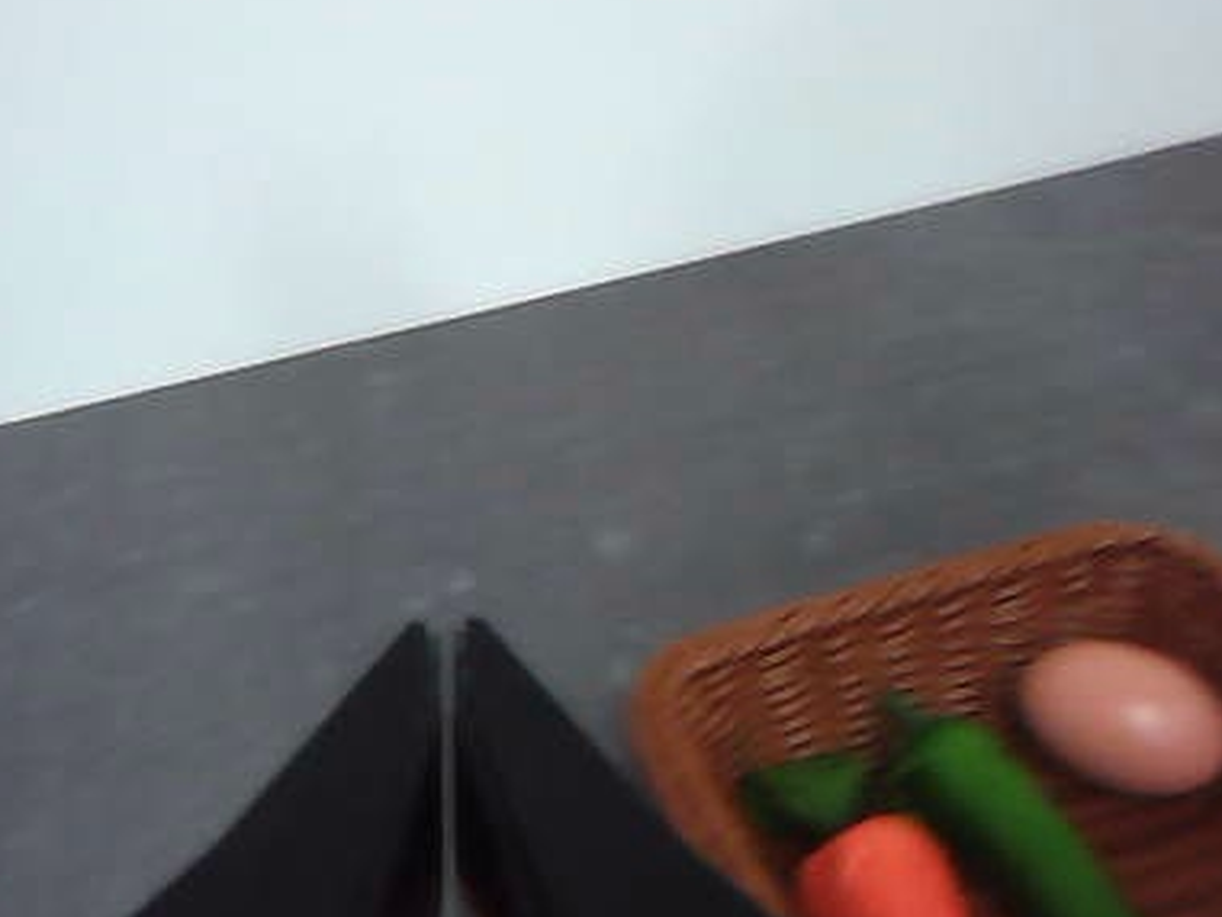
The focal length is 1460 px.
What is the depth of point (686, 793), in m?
0.417
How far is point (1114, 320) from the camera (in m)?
0.687
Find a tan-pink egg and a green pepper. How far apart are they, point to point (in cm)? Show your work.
Tan-pink egg: at (1114, 709), depth: about 43.8 cm
Green pepper: at (956, 777), depth: about 43.0 cm
Gap across the image: about 5.3 cm
Depth gap = 43.8 - 43.0 = 0.8 cm
Straight-line distance = sqrt(gap across the image^2 + depth gap^2) = sqrt(5.3^2 + 0.8^2) = 5.4 cm
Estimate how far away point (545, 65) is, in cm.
72.6
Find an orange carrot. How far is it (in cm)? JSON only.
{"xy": [879, 889], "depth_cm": 39.5}
